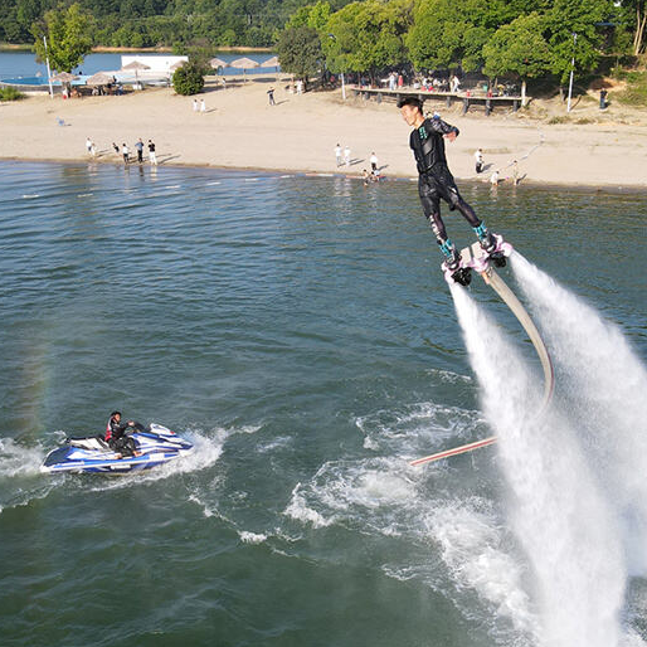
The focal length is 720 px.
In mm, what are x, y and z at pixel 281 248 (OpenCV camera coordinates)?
(-3069, -5458, 52097)

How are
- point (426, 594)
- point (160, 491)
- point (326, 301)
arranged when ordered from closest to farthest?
point (426, 594) < point (160, 491) < point (326, 301)

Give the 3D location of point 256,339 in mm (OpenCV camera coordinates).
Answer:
(-3490, 813, 37162)

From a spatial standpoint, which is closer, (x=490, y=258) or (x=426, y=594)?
(x=490, y=258)

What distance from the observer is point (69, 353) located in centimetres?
3577

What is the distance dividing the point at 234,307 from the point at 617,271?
79.0 ft

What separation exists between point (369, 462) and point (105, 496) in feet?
31.5

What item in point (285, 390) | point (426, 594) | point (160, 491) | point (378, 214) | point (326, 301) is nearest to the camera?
point (426, 594)

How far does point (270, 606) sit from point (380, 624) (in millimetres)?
3193

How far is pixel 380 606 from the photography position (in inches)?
802

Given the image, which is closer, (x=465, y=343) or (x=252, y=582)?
(x=252, y=582)

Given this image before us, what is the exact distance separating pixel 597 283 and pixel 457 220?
16.1 meters

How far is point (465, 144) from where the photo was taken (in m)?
76.9

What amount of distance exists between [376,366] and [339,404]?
12.9ft

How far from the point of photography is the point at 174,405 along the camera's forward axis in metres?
30.9

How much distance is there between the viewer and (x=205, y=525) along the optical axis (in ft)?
77.8

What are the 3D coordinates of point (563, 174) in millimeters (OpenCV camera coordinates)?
(22946, -14276, 68424)

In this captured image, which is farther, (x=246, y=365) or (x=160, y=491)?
(x=246, y=365)

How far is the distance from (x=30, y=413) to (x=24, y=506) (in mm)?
6607

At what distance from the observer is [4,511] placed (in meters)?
24.5

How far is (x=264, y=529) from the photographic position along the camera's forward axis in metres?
23.4

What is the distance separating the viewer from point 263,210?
62085 millimetres

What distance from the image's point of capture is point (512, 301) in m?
17.7
